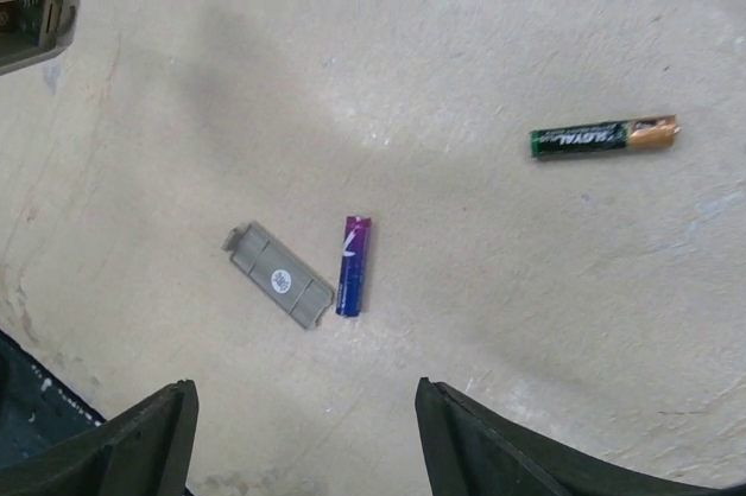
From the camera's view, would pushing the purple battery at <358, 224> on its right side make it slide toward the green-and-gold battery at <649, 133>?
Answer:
No
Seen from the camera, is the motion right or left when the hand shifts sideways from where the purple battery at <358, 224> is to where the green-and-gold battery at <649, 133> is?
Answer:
Right
